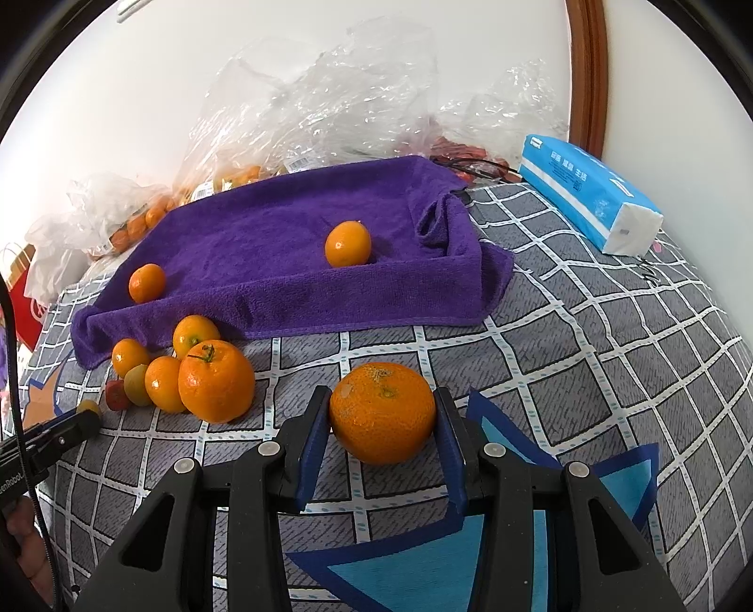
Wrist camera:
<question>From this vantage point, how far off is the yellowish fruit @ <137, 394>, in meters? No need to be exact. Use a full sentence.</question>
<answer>Relative to the camera, the yellowish fruit @ <137, 394> sits at a depth of 0.13 m.</answer>
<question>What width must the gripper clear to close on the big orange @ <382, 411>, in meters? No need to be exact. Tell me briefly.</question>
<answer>Width-wise, the big orange @ <382, 411> comes in at 0.04 m.</answer>
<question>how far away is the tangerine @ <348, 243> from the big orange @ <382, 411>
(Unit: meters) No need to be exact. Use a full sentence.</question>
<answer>The actual distance between the big orange @ <382, 411> and the tangerine @ <348, 243> is close to 0.12 m.</answer>
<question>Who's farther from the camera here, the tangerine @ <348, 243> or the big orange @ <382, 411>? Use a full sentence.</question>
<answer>Between the tangerine @ <348, 243> and the big orange @ <382, 411>, the greater distance from the camera belongs to the tangerine.</answer>
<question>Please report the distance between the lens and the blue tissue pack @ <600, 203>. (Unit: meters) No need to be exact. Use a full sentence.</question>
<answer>Looking through the camera, the blue tissue pack @ <600, 203> is about 0.18 m away.</answer>
